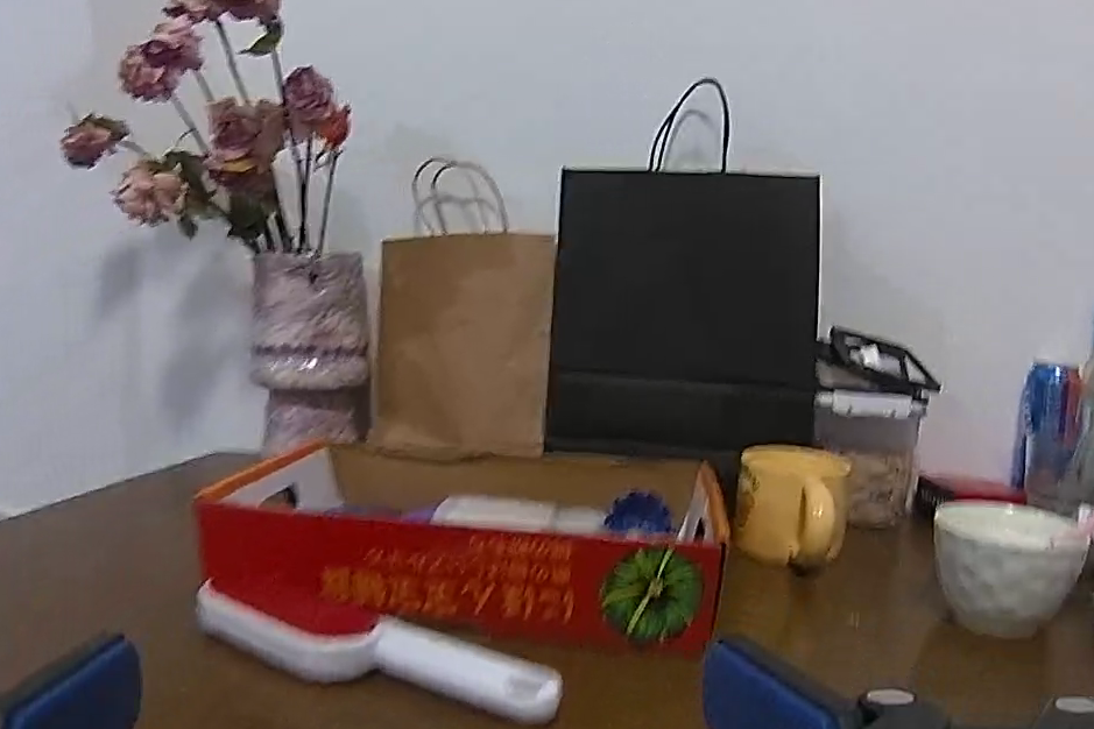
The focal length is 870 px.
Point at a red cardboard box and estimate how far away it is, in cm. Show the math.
Location: (263, 524)
Edge pixels: (199, 533), (723, 558)
Apparent span = √((723 - 199)² + (558 - 533)²) = 525 px
Actual span ≈ 32.4 cm
Distance from the camera = focal length × actual span / apparent span = 870 × 32.4 / 525 = 53.7 cm
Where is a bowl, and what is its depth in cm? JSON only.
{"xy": [1002, 566], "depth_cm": 46.3}
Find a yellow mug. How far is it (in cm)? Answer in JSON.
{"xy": [795, 493], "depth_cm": 63.6}
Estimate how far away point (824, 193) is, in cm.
81.4
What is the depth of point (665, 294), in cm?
78.5
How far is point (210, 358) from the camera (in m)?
1.112
